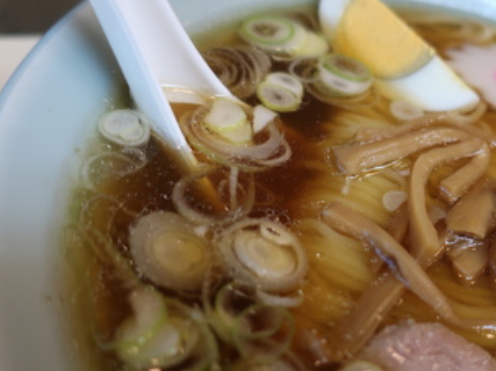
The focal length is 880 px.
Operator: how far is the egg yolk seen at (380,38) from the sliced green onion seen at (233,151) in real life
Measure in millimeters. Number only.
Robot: 60
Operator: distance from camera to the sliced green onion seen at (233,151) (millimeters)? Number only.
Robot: 184
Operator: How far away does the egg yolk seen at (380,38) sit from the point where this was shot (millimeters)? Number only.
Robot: 222
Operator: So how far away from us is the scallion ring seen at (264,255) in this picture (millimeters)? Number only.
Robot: 165
